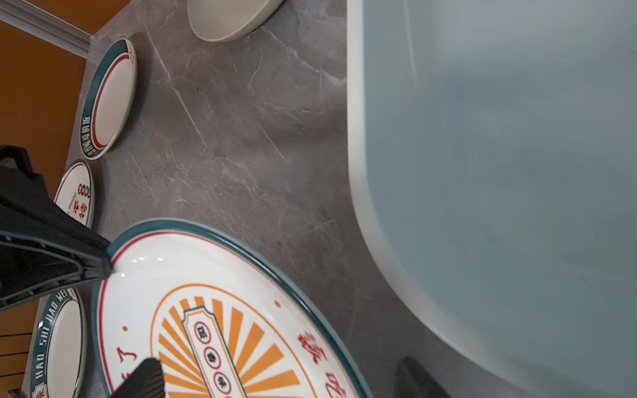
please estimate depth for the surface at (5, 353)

Approximately 0.613 m

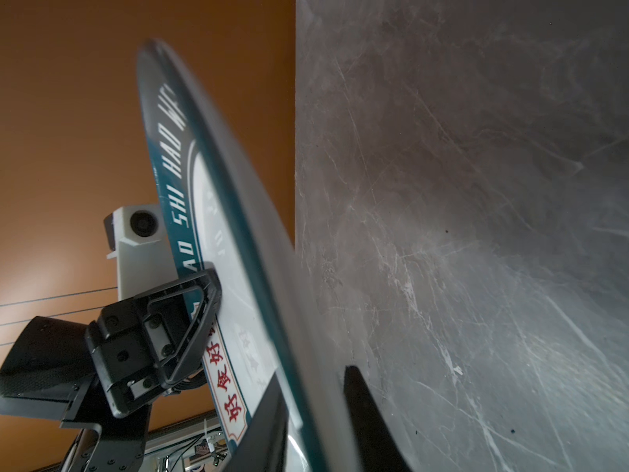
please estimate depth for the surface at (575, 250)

Approximately 0.132 m

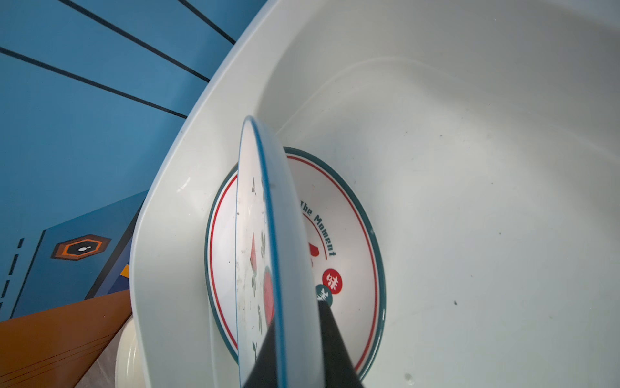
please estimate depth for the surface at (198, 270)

Approximately 0.245 m

